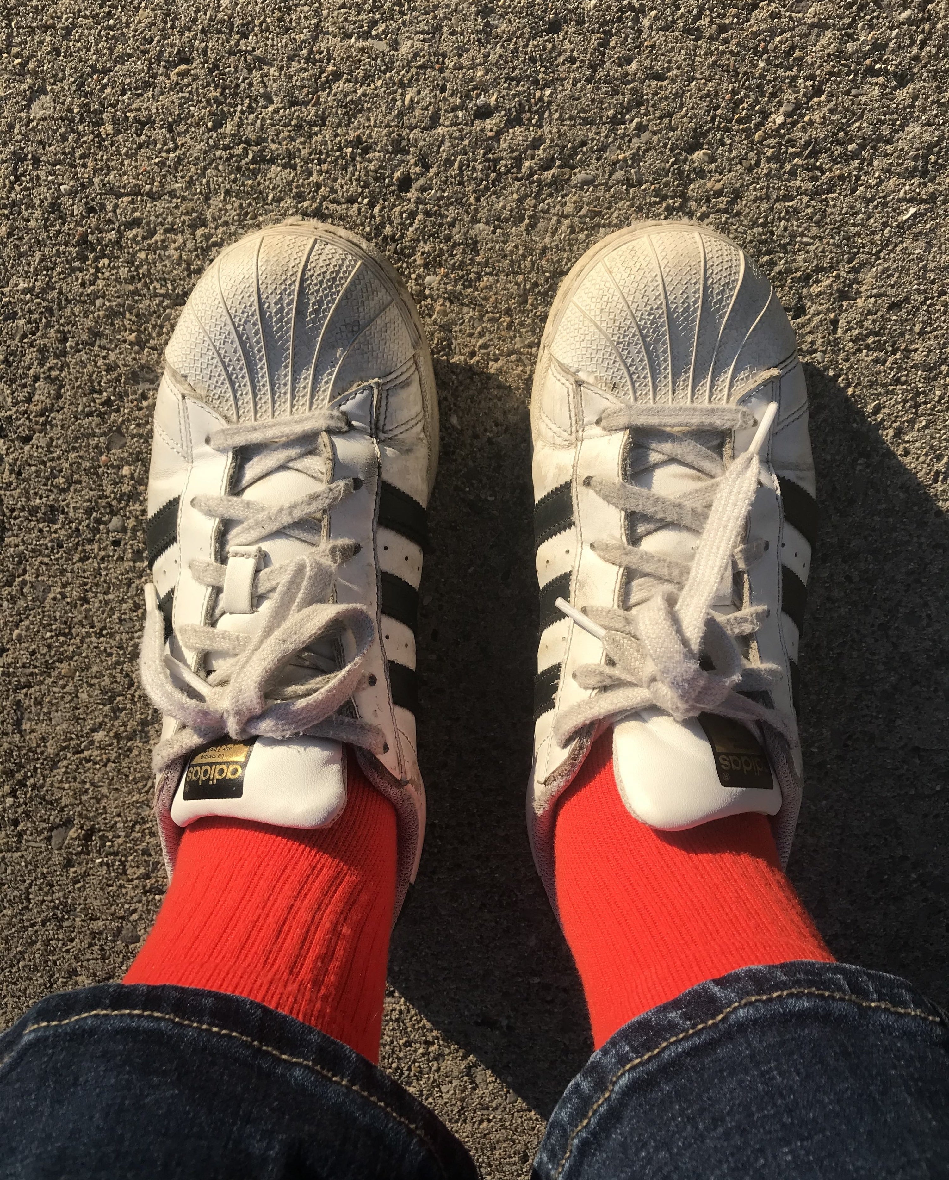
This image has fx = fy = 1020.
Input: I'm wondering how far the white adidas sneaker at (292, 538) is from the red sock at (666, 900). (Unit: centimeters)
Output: 18.1 centimeters
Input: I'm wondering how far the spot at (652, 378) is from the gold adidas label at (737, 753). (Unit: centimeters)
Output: 14.1 centimeters
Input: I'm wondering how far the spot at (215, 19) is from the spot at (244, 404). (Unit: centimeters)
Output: 15.3 centimeters
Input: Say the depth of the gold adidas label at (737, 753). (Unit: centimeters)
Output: 33.7 centimeters
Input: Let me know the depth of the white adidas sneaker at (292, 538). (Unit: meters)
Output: 0.375 meters
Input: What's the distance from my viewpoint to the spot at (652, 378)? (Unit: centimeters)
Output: 37.9 centimeters
